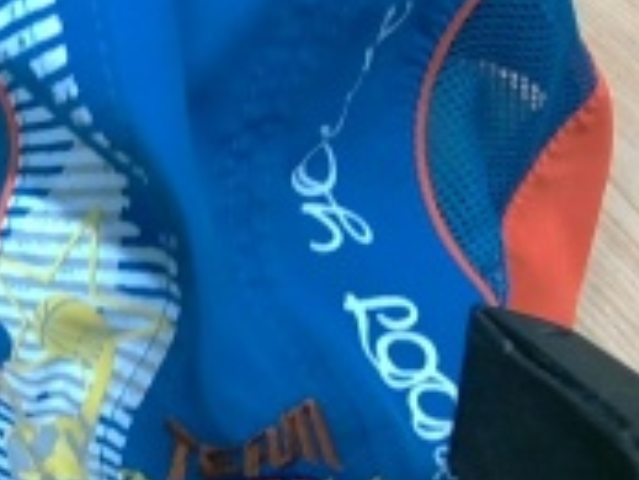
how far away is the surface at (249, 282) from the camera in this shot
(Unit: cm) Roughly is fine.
The range from the camera to the surface at (249, 282) is 13 cm.
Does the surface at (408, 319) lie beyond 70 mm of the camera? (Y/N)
Y
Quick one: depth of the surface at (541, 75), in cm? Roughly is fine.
The surface at (541, 75) appears at a camera distance of 17 cm.
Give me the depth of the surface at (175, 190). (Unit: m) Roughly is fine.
The depth of the surface at (175, 190) is 0.11 m.
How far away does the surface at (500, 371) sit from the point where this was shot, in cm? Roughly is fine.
The surface at (500, 371) is at a depth of 9 cm.
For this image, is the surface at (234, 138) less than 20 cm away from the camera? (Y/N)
Y
